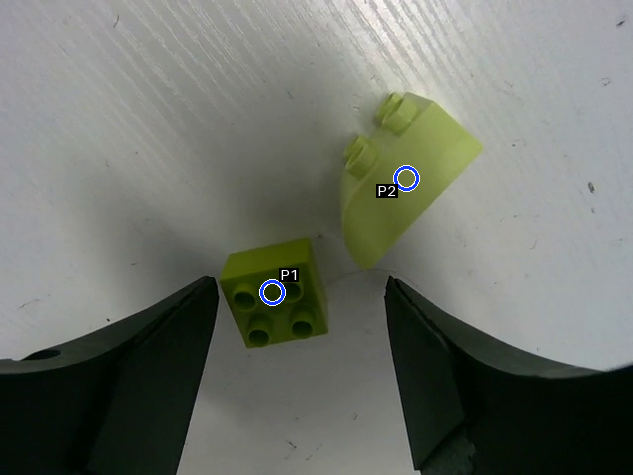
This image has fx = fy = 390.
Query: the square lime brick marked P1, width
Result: 0.032 m.
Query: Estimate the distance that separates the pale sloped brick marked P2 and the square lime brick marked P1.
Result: 0.060 m.
